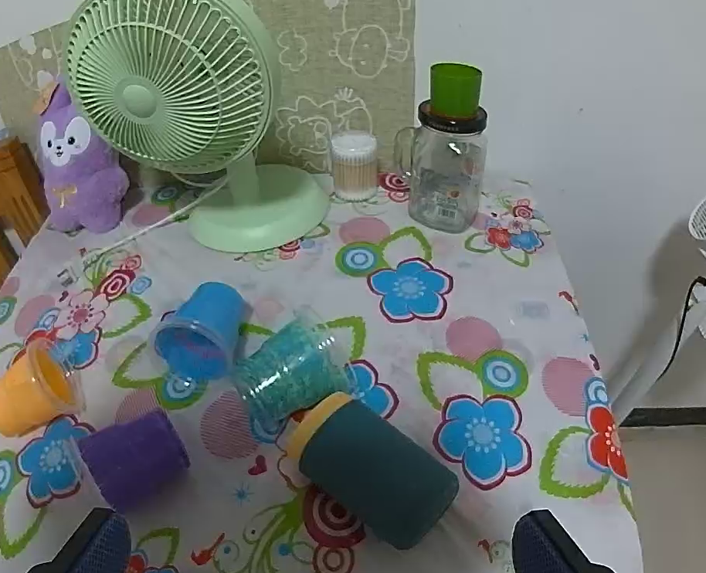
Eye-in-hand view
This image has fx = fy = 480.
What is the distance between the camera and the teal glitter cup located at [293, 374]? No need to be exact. 13 in
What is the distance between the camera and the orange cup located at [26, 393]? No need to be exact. 13 in
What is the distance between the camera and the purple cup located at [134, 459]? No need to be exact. 11 in
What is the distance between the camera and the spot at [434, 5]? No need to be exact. 19 in
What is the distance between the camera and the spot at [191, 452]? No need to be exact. 14 in
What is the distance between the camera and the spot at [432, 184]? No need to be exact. 20 in
